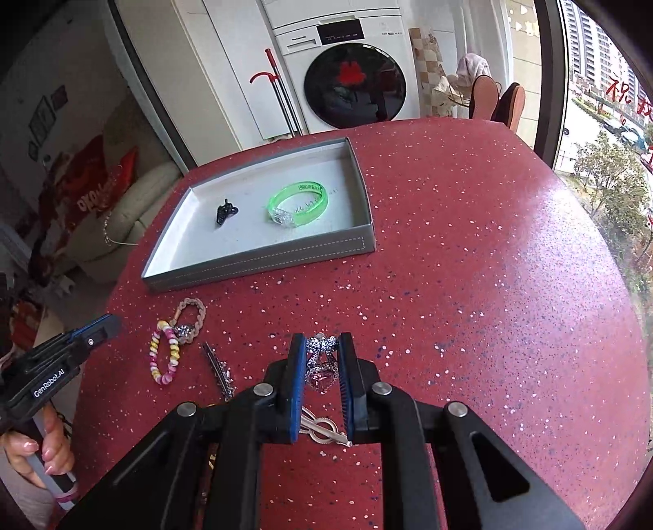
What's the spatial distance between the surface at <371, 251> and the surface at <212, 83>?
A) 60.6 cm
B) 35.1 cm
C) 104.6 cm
C) 104.6 cm
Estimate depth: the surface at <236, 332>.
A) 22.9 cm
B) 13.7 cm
A) 22.9 cm
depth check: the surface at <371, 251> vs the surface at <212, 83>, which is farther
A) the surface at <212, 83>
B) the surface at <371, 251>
A) the surface at <212, 83>
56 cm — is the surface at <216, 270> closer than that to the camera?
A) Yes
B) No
A) Yes
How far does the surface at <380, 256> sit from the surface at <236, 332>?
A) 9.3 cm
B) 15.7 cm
B) 15.7 cm
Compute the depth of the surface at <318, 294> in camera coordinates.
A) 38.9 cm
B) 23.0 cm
B) 23.0 cm
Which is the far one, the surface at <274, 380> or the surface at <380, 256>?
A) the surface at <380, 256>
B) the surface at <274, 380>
A) the surface at <380, 256>
